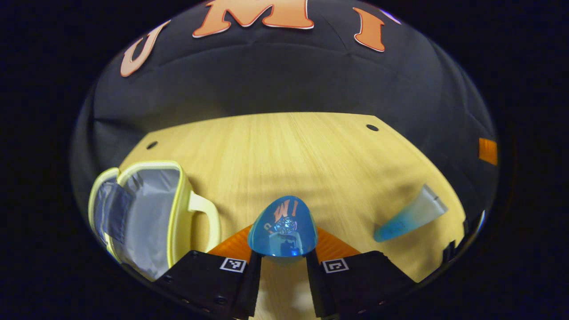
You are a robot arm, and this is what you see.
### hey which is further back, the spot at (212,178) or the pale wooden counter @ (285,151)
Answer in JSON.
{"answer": "pale wooden counter @ (285,151)"}

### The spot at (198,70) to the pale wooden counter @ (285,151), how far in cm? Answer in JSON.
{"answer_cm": 43.0}

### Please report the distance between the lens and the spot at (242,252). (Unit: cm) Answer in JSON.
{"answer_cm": 7.8}

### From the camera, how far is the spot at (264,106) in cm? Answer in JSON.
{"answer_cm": 47.9}

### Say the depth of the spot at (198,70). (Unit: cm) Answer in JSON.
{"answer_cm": 31.1}

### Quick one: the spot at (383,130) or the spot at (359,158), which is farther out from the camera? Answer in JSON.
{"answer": "spot at (383,130)"}

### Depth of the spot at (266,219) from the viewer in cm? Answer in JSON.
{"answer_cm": 9.9}

